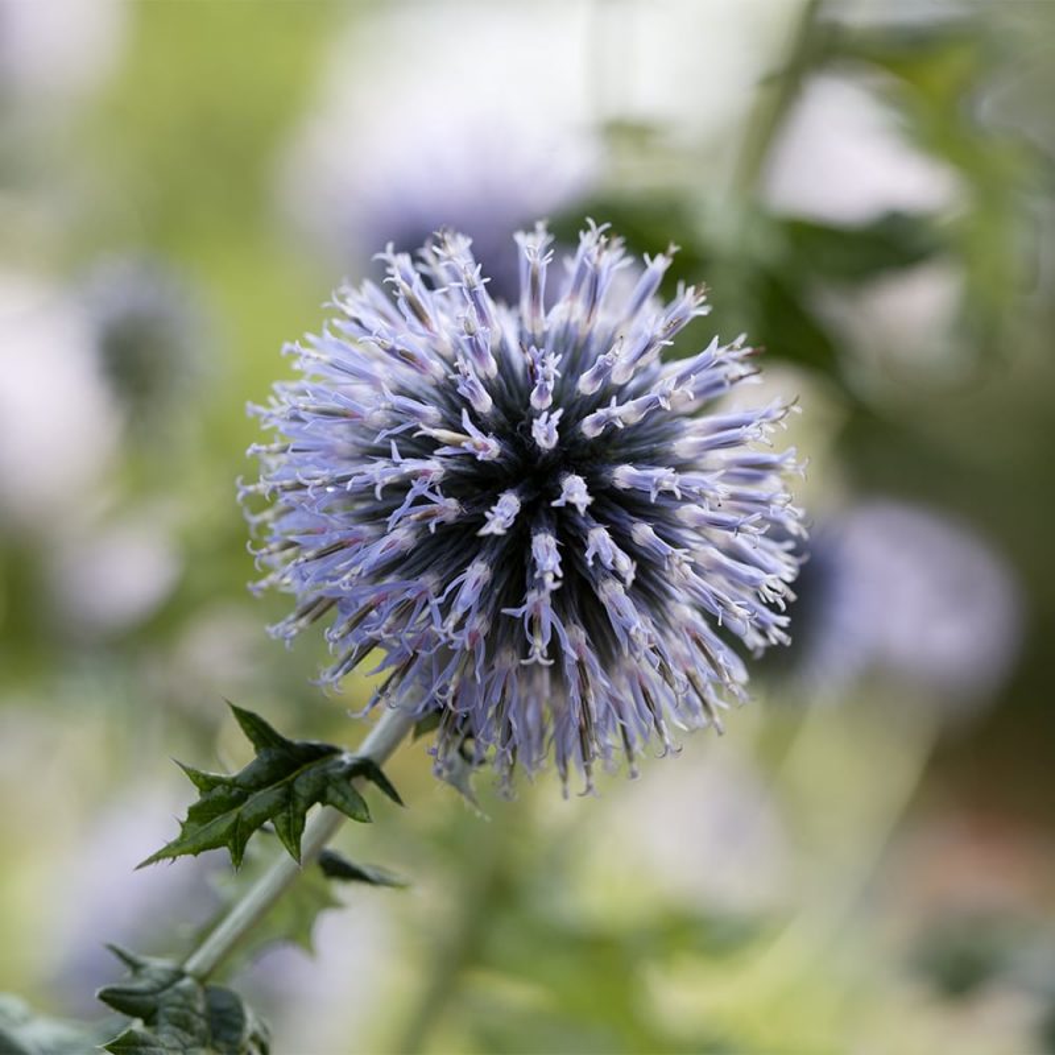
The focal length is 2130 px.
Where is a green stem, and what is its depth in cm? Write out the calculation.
Location: (286, 865)
Endpoints: (194, 976), (408, 715)
Size in pixels = sqrt((408 - 194)**2 + (976 - 715)**2) = 338 px
True size ~ 2.7 cm
Distance from the camera = focal length * true size / size in pixels = 2130 * 2.7 / 338 = 17.0 cm
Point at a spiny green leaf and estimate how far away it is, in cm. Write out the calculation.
Location: (272, 794)
Endpoints: (140, 865), (372, 760)
Size in pixels = sqrt((372 - 140)**2 + (865 - 760)**2) = 255 px
True size ~ 1.9 cm
Distance from the camera = focal length * true size / size in pixels = 2130 * 1.9 / 255 = 15.9 cm
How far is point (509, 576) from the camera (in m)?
0.18
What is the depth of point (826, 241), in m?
0.23
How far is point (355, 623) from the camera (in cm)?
17.4
